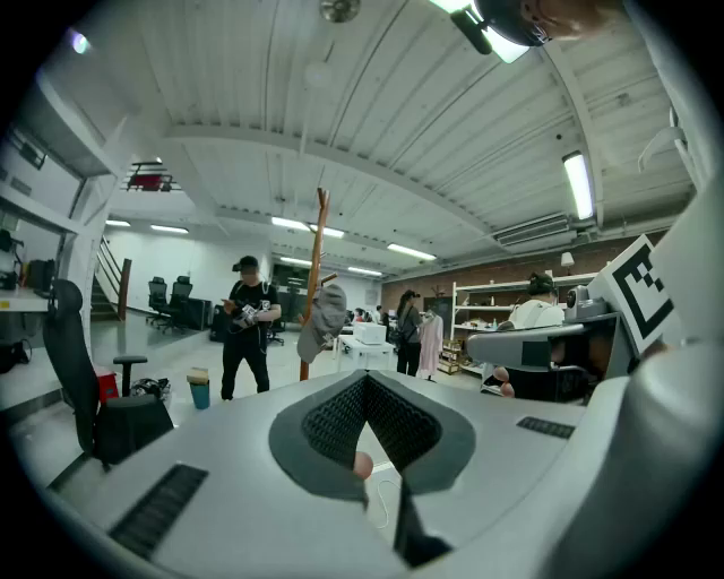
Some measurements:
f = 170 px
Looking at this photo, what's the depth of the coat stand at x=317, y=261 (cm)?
I'd say 62.6 cm.
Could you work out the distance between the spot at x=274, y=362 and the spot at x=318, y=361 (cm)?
About 87.9 cm.
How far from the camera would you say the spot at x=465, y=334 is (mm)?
It's roughly 3407 mm from the lens.
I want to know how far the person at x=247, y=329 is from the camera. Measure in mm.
It's about 1328 mm away.
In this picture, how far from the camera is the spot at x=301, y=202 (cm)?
It's about 262.9 cm away.
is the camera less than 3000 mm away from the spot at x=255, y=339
Yes
